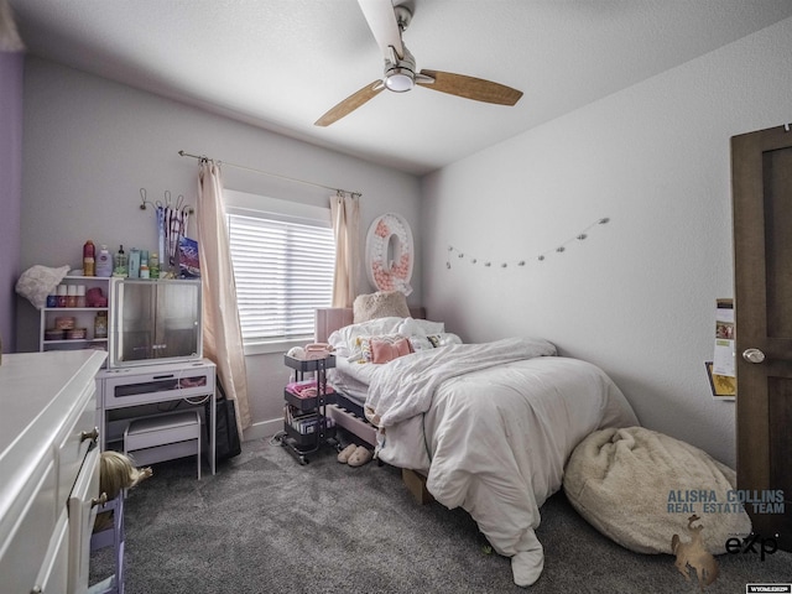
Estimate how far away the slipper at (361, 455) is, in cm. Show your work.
Opposite edges: (366, 447), (350, 467)
Actual size across the line of sight ≈ 17.4 cm
Size in pixels = √((366 − 350)² + (467 − 447)²) = 26 px
Focal length ≈ 350 px
Depth = focal length × actual size / size in pixels = 350 × 17.4 / 26 = 234.2 cm
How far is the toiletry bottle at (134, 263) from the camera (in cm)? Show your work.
Opposite edges: (134, 248), (134, 278)
Actual size across the line of sight ≈ 20.5 cm
Size in pixels = 278 − 248 = 30 px
Depth = focal length × actual size / size in pixels = 350 × 20.5 / 30 = 239.2 cm
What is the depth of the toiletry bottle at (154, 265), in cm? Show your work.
Opposite edges: (153, 252), (155, 278)
Actual size across the line of sight ≈ 18.2 cm
Size in pixels = √((155 − 153)² + (278 − 252)²) = 26 px
Depth = focal length × actual size / size in pixels = 350 × 18.2 / 26 = 245.0 cm
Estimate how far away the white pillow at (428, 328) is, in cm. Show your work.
Opposite edges: (416, 328), (445, 328)
Actual size across the line of sight ≈ 27.2 cm
Size in pixels = 445 − 416 = 29 px
Depth = focal length × actual size / size in pixels = 350 × 27.2 / 29 = 328.3 cm
